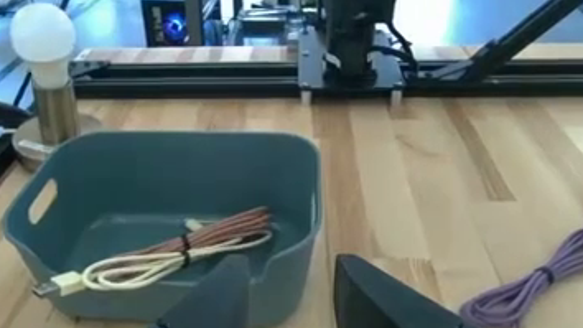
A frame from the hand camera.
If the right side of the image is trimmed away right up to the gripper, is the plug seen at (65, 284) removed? no
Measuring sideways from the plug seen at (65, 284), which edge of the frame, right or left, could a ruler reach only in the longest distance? right
